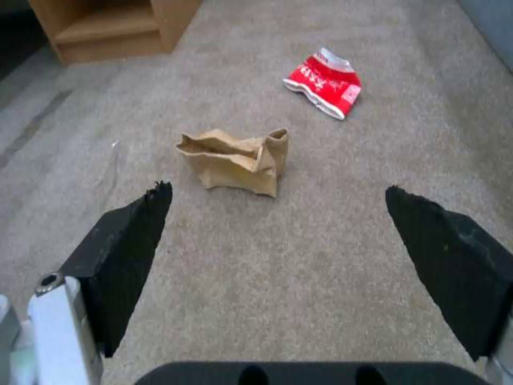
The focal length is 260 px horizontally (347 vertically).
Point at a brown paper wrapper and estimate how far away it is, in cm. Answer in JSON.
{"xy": [235, 160], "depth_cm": 38.4}
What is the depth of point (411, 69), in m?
0.561
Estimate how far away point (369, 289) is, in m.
0.322
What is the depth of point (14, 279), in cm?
41.7
